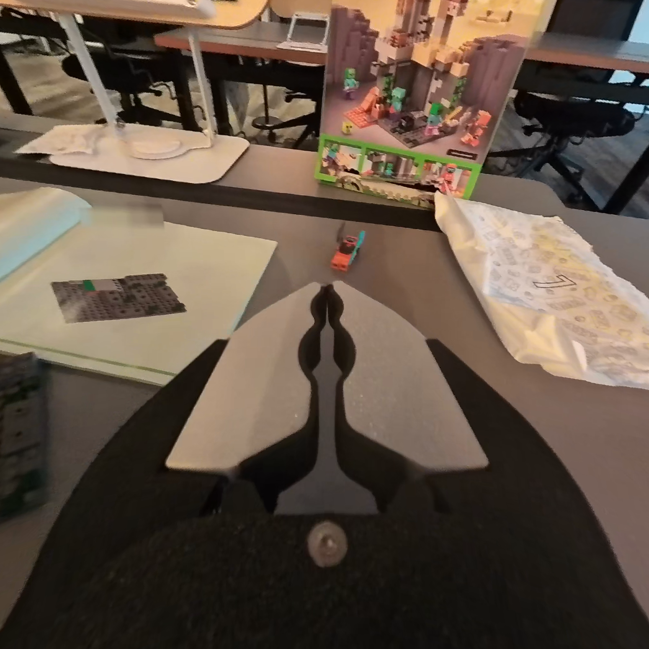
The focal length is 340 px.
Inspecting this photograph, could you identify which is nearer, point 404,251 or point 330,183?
point 404,251

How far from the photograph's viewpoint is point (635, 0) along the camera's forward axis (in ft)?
5.507

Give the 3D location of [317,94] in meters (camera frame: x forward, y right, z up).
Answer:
(1.976, -0.039, 1.404)

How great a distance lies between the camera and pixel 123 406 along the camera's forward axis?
0.696ft

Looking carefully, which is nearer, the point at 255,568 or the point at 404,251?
the point at 255,568

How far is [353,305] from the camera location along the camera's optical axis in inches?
4.35

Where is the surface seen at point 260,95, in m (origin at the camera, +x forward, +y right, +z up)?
(3.144, -0.611, 2.217)

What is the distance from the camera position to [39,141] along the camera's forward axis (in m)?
0.455

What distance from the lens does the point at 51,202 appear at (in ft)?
1.064

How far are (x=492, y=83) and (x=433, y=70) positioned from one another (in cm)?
5.8

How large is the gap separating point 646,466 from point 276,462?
25.3 cm

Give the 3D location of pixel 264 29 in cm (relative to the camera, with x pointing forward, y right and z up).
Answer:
(158.2, -28.8, 145.2)

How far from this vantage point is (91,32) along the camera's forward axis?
1.331 m

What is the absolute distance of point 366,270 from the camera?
12.53 inches

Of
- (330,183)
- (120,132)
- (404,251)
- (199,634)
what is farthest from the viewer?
(120,132)

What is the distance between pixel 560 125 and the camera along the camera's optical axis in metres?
1.788

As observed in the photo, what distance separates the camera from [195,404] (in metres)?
0.078

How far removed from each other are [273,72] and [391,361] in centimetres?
174.4

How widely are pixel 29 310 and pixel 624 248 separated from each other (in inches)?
25.45

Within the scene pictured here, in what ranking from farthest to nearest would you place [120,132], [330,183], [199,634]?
[120,132] → [330,183] → [199,634]

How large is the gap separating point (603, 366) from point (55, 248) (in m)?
0.455

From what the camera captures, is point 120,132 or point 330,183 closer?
point 330,183

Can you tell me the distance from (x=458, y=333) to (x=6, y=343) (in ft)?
1.075
